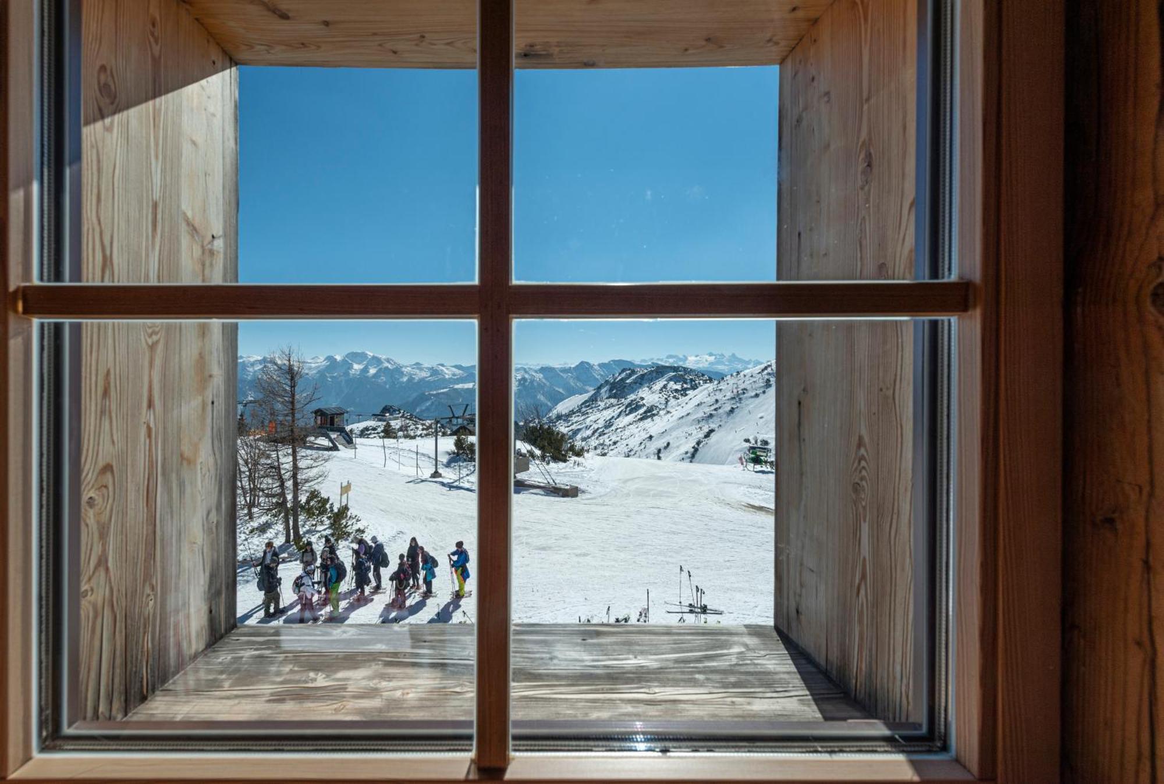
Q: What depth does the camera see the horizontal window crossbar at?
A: 20.0 inches
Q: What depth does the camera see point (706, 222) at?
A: 24.1 inches
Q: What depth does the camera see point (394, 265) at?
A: 23.0 inches
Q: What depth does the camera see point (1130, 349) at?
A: 18.0 inches
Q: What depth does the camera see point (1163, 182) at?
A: 17.4 inches
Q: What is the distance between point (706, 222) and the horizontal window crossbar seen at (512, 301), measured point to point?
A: 9.3 inches
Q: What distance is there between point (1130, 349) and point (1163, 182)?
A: 5.0 inches
